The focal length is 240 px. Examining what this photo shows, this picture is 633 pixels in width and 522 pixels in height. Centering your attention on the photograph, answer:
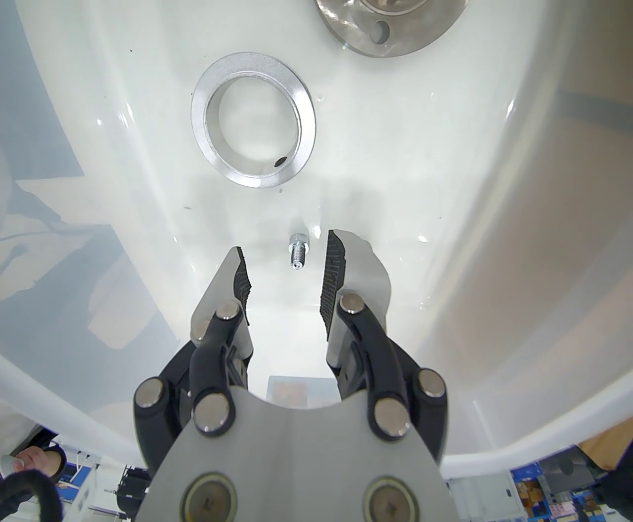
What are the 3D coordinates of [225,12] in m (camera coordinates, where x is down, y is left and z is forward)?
(-0.088, 0.028, 0.082)

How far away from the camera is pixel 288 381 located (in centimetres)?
14.6

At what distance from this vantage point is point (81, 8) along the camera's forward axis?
8.0 cm

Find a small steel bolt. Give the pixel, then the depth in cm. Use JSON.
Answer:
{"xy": [299, 249], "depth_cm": 13.6}

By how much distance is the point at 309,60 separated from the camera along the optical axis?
0.090 metres

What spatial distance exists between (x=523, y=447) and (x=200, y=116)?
19.8 centimetres

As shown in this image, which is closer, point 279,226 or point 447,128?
point 447,128

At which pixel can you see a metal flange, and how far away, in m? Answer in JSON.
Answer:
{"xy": [390, 24], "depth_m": 0.075}

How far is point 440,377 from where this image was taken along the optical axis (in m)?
0.069

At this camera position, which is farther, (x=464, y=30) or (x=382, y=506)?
(x=464, y=30)

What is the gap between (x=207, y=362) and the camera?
69 mm

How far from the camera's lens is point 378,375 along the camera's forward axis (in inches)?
2.54

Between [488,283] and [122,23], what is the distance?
0.680 feet

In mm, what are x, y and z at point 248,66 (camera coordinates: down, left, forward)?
(-65, 19, 81)

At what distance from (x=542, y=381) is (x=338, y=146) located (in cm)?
13.3

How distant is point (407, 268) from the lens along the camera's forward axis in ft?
0.502

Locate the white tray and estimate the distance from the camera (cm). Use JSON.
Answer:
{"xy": [495, 207], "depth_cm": 11.9}

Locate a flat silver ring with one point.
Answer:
[252,121]

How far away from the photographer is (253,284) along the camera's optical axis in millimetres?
172

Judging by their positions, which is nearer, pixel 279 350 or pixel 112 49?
pixel 112 49

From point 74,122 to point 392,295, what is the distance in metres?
0.205
